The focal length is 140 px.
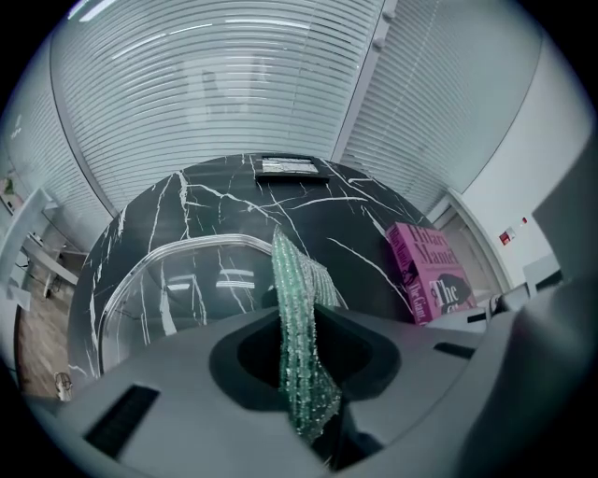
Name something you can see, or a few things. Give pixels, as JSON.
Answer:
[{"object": "green mesh scrub cloth", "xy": [296, 309]}]

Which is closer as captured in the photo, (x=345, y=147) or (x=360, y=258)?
(x=360, y=258)

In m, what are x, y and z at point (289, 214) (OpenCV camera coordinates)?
(-0.015, -0.038, 0.217)

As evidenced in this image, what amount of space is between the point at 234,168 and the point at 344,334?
335 millimetres

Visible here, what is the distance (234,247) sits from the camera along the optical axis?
0.164 meters

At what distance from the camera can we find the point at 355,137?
0.388 meters

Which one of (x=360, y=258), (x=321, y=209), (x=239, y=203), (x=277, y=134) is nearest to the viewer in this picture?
(x=360, y=258)

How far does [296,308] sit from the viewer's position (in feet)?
0.260

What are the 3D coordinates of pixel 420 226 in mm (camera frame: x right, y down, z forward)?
(299, -29, 278)

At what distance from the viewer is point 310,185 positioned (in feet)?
0.911

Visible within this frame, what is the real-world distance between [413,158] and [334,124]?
0.394 m

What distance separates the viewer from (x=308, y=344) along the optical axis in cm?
7.3

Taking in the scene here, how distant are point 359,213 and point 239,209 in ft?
0.697

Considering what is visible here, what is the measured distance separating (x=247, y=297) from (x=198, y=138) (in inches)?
19.03

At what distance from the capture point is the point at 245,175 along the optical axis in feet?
0.864

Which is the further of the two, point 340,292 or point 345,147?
point 345,147

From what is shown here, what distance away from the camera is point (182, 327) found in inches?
3.98

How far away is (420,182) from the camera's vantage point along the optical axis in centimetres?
56.5
